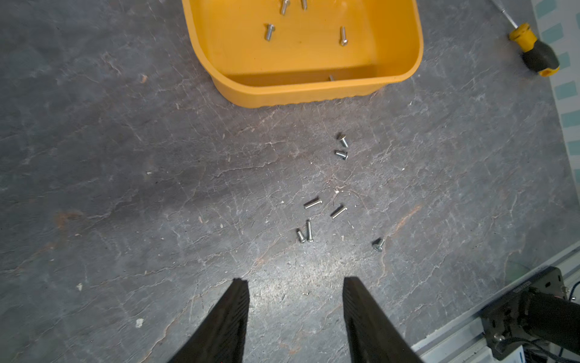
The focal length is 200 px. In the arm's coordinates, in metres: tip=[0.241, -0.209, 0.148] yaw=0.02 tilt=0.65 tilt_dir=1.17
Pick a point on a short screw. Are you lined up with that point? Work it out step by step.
Short screw: at (309, 227)
Where the gripper would land if lowered vertically: (256, 239)
Offset right in the picture ≈ 0.060 m
Offset up in the picture ≈ 0.010 m
Picture right, in the arm's axes = (cos(yaw), sin(yaw)) = (cos(0.02), sin(0.02)) = (1.000, 0.020)
Picture up, in the arm's axes = (-sin(yaw), cos(yaw)) = (-0.020, 1.000)
Move = offset right * picture right + offset up * picture up = 0.060 * (1.000, 0.020) + 0.010 * (-0.020, 1.000) = (0.060, 0.011) m
Target = tip + move = (0.241, -0.209) + (0.060, 0.011) = (0.301, -0.198) m
Distance to move = sqrt(0.060^2 + 0.011^2) = 0.061 m
Lined up (within 0.02 m)? 0.061 >= 0.02, so no
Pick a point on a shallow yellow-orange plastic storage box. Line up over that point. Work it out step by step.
Shallow yellow-orange plastic storage box: at (281, 71)
Where the gripper would land if lowered vertically: (256, 239)
Offset right in the picture ≈ 0.026 m
Offset up in the picture ≈ 0.185 m
Picture right, in the arm's axes = (cos(yaw), sin(yaw)) = (cos(0.02), sin(0.02)) = (1.000, 0.020)
Picture up, in the arm's axes = (-sin(yaw), cos(yaw)) = (-0.020, 1.000)
Move = offset right * picture right + offset up * picture up = 0.026 * (1.000, 0.020) + 0.185 * (-0.020, 1.000) = (0.022, 0.186) m
Target = tip + move = (0.241, -0.209) + (0.022, 0.186) = (0.263, -0.023) m
Distance to move = sqrt(0.022^2 + 0.186^2) = 0.187 m
Lined up before the move (within 0.02 m)? 0.187 >= 0.02, so no
